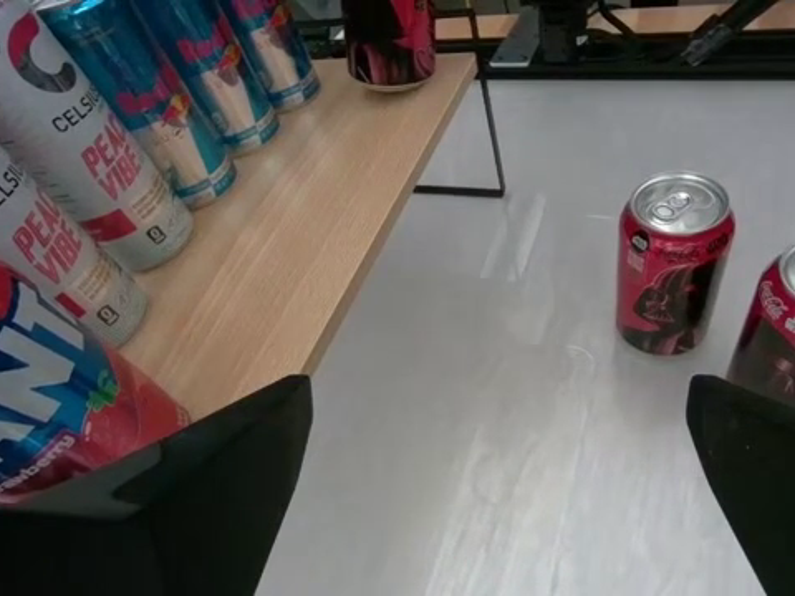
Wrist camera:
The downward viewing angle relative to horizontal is 47°.
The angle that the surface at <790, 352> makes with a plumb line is 0°.
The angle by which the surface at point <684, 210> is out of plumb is 81°.
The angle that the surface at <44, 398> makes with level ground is 87°.
